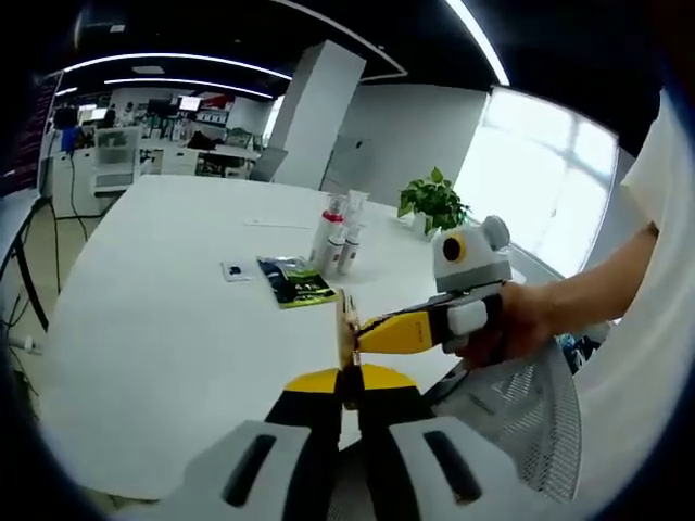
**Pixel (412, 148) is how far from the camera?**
approx. 274 centimeters

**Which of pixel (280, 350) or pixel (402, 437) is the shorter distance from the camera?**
pixel (402, 437)

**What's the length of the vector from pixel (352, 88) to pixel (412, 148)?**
approx. 122 centimeters

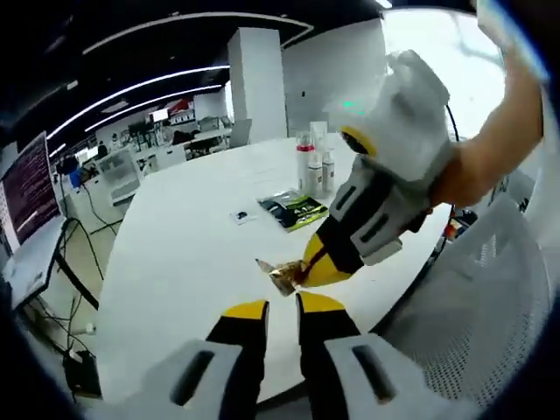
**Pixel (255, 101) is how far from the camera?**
approx. 256 centimeters

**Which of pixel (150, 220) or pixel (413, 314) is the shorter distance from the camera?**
pixel (413, 314)

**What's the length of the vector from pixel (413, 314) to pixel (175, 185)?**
approx. 82 centimeters

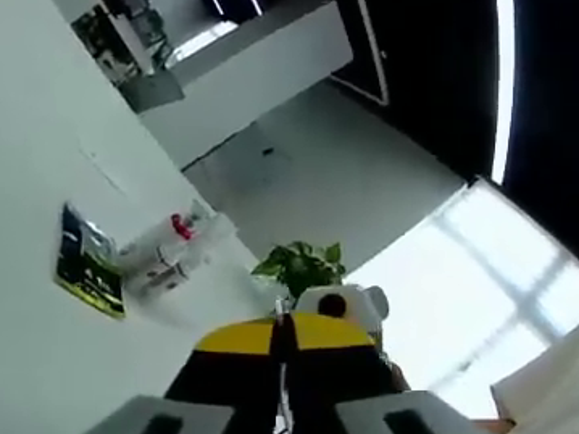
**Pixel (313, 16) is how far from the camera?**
approx. 280 centimeters

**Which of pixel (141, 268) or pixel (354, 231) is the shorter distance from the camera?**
pixel (141, 268)

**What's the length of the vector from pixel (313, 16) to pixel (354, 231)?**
approx. 204 centimeters

